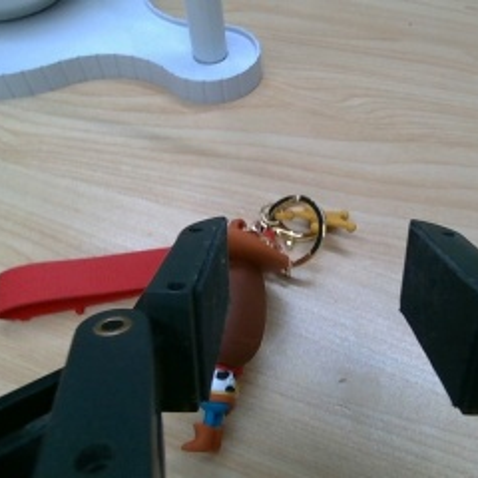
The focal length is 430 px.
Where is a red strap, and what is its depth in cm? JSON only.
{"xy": [44, 287], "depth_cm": 15.8}
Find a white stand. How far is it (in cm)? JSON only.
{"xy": [88, 40], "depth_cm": 25.3}
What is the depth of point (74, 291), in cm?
15.9
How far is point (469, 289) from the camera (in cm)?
7.9
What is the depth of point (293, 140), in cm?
22.5
